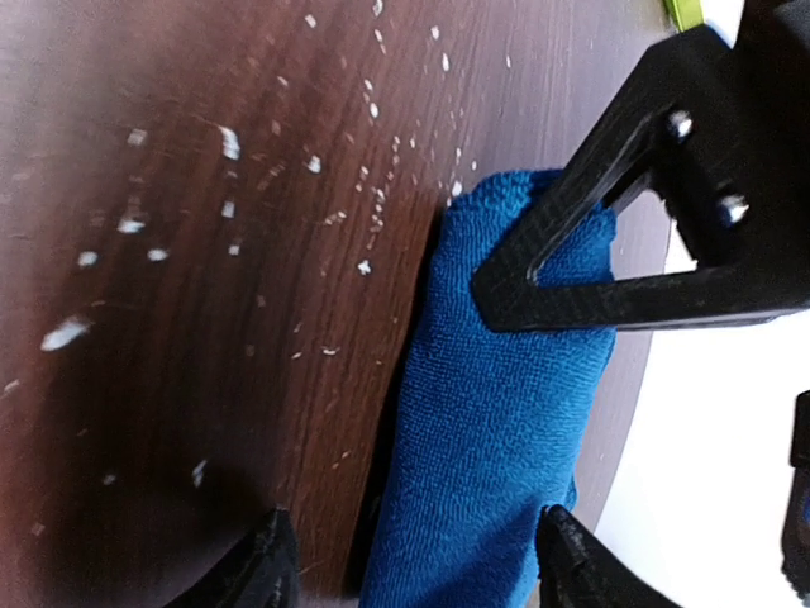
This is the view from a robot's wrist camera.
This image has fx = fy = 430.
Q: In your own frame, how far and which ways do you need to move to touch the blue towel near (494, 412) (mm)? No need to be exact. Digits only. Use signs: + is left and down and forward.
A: [-19, -21, 21]
